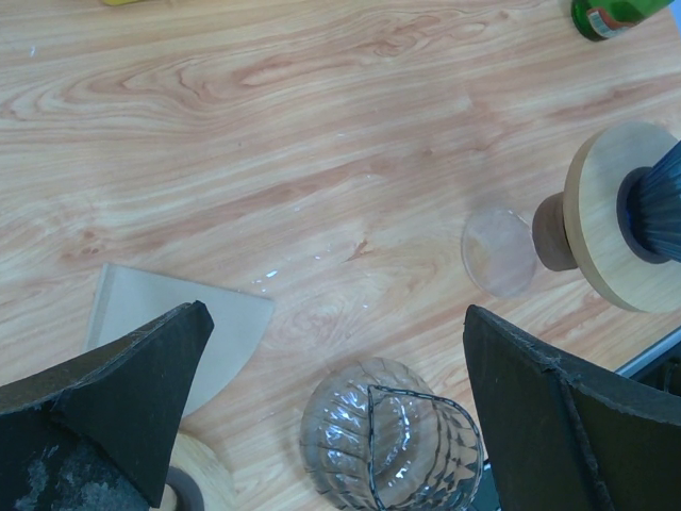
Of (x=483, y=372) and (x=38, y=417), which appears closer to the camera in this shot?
(x=38, y=417)

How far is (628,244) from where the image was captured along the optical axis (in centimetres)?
27.2

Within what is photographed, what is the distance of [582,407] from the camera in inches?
3.15

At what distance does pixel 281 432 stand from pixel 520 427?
254mm

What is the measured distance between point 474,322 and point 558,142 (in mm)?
395

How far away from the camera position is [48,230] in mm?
292

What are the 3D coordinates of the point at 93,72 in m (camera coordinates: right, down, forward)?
(-0.172, -0.127, 0.315)

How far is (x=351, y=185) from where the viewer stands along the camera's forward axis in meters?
0.38

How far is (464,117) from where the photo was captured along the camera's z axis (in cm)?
42.6

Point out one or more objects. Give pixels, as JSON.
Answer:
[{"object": "clear glass dripper", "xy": [392, 448]}, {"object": "flat brown filter", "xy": [219, 332]}]

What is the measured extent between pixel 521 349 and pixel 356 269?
0.26 m

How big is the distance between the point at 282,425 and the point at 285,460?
2.5 cm

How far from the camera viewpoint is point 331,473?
0.968 ft

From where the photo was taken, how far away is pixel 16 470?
0.201 feet

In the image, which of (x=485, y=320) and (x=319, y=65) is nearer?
(x=485, y=320)

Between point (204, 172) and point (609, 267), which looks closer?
point (609, 267)

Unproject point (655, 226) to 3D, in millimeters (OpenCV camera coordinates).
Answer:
(174, -16, 253)

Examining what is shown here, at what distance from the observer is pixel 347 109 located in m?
0.38
